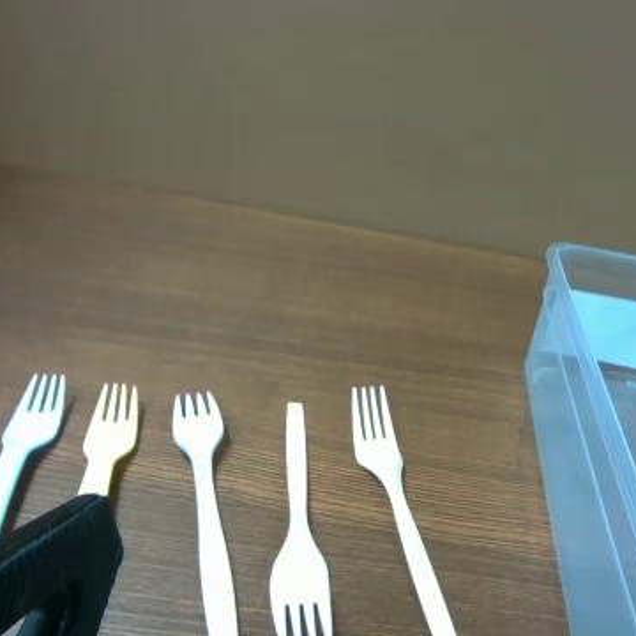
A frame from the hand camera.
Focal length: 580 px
Input: Would the hand remain short of the white plastic fork at pixel (36, 417) following a 100 millimeters forward move along its axis?
Options: Yes | No
Output: Yes
Input: I'm aiming for the white plastic fork at pixel (36, 417): left or right from here?
Options: right | left
Output: left
